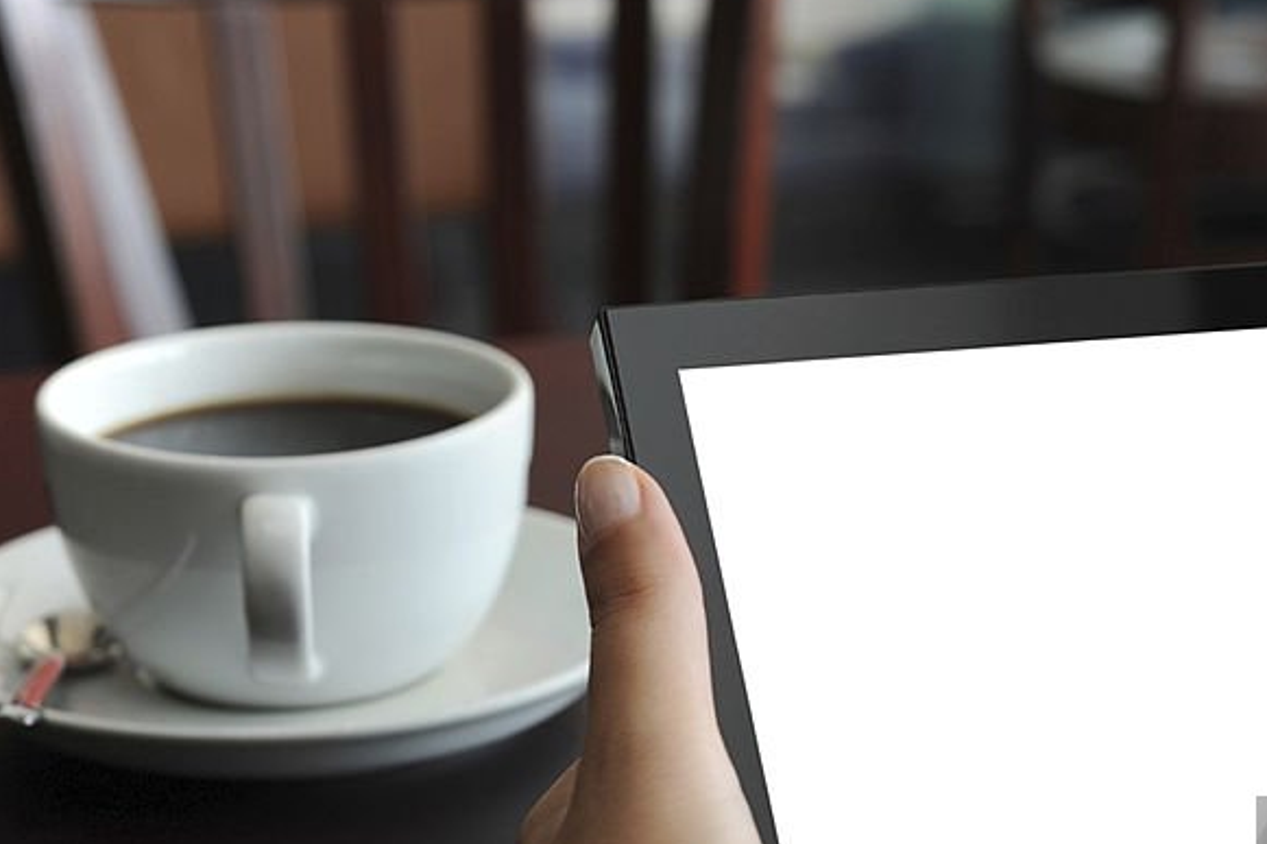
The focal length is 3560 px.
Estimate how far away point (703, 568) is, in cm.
63.8
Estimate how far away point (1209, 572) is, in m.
0.658
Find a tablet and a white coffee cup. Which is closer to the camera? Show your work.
Tablet: at (1228, 624), depth ≈ 65.5 cm
White coffee cup: at (288, 515), depth ≈ 74.0 cm
Compare the depths: 65.5 < 74.0
Closer to the camera: tablet
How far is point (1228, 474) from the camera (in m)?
0.665
